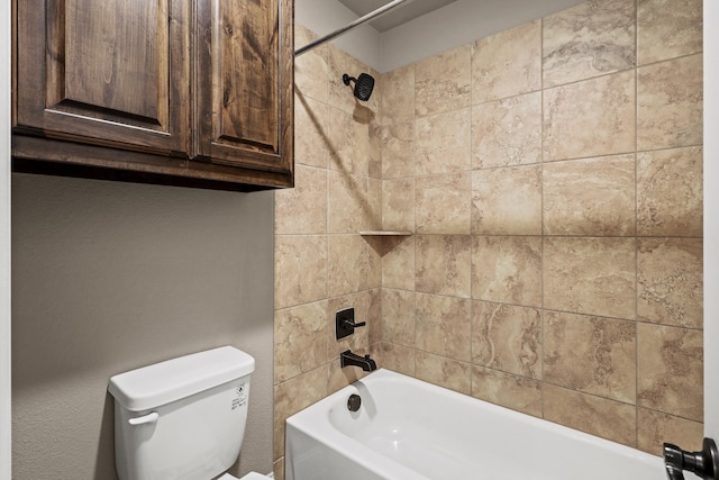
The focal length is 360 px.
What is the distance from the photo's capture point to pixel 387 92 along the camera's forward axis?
2129 mm

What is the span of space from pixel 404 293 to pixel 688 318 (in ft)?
3.93

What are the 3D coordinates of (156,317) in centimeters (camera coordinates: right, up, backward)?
(-67, -26, -120)

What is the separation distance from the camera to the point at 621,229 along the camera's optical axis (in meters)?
1.42

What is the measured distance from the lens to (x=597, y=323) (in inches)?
58.5

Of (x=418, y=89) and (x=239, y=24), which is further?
(x=418, y=89)

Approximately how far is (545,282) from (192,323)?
145 centimetres

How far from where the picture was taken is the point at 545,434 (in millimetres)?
1571

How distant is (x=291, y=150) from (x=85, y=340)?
2.73 ft

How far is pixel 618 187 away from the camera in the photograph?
142cm

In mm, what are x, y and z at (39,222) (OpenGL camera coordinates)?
(-852, 48, -968)

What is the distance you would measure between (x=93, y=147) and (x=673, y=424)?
2.03m

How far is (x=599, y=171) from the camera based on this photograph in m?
1.46

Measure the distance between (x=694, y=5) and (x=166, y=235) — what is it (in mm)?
1992

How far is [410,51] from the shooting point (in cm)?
203

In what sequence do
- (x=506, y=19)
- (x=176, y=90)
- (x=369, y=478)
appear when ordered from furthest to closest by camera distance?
(x=506, y=19) → (x=369, y=478) → (x=176, y=90)

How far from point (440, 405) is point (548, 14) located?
189 centimetres

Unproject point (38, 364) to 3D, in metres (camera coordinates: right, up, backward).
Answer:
(-0.86, -0.34, -0.98)

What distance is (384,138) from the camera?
7.00 feet

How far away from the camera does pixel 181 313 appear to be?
4.16ft

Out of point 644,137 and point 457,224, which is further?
point 457,224

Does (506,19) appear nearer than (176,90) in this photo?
No

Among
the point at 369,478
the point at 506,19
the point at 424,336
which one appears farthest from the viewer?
the point at 424,336
